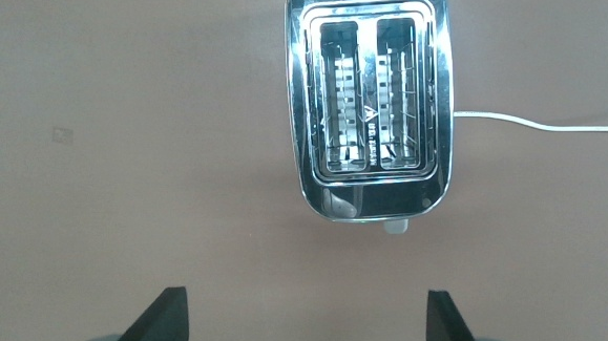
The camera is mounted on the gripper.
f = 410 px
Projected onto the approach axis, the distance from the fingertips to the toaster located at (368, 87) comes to two hundred forty-two millimetres.
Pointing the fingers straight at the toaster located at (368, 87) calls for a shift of forty-one millimetres right and ninety-four millimetres up.
